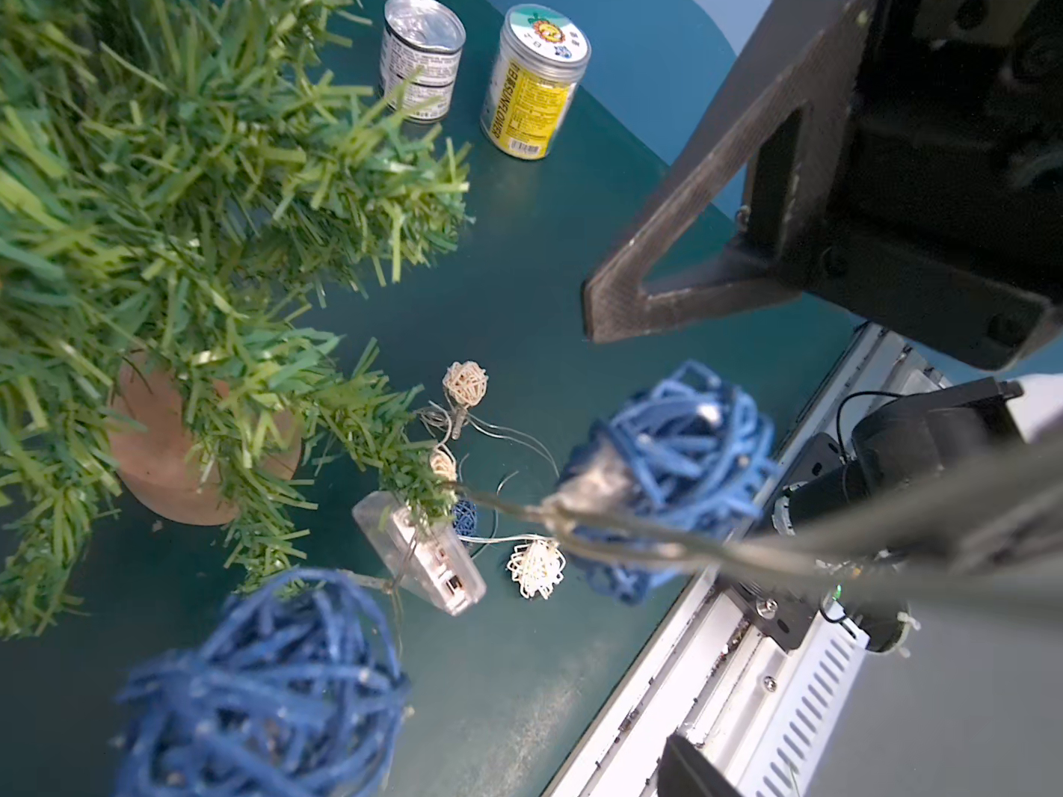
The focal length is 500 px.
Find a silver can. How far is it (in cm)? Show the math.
Position in the image: (424, 35)
Edge pixels: (381, 54), (460, 61)
Span in pixels = √((460 − 381)² + (61 − 54)²) = 79 px
True span ≈ 7.3 cm
Depth = focal length × true span ÷ span in pixels = 500 × 7.3 ÷ 79 = 46.2 cm
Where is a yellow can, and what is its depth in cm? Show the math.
Position in the image: (544, 50)
Edge pixels: (493, 69), (572, 96)
Span in pixels = √((572 − 493)² + (96 − 69)²) = 83 px
True span ≈ 7.9 cm
Depth = focal length × true span ÷ span in pixels = 500 × 7.9 ÷ 83 = 47.6 cm
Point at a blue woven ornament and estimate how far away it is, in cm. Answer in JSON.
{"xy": [260, 739], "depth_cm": 6.4}
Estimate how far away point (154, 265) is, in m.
0.10
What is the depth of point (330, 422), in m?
0.15
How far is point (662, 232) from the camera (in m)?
0.11
